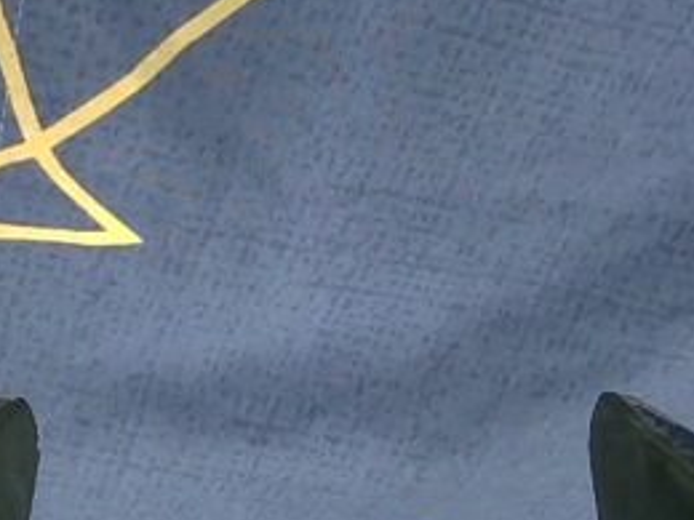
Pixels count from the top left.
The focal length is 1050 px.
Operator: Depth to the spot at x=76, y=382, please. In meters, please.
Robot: Around 0.233 meters.
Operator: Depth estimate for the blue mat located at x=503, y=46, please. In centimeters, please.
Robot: It's about 21.3 centimeters away.
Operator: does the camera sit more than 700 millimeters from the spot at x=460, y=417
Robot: no
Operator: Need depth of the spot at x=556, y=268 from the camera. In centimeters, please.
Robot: The camera is 24.5 centimeters from the spot at x=556, y=268.
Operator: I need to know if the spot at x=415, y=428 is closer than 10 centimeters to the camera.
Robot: no
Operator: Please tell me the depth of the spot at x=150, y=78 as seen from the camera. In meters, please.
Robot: Looks like 0.199 meters.
